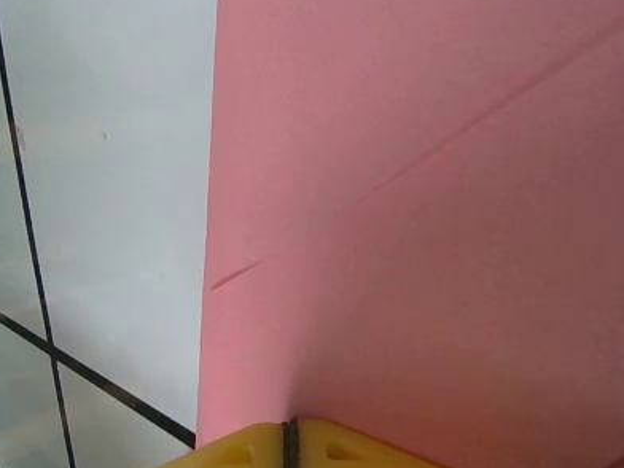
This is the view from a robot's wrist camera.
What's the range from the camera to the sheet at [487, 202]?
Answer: Around 65 mm.
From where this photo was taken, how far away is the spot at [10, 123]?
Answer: Around 146 mm.
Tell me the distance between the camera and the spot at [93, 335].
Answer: Around 140 mm.
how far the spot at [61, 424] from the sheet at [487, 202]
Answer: Around 146 mm.
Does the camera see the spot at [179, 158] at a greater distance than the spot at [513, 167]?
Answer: Yep.
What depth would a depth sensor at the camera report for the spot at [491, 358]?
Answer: Around 69 mm.
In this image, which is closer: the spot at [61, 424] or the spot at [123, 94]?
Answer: The spot at [123, 94].
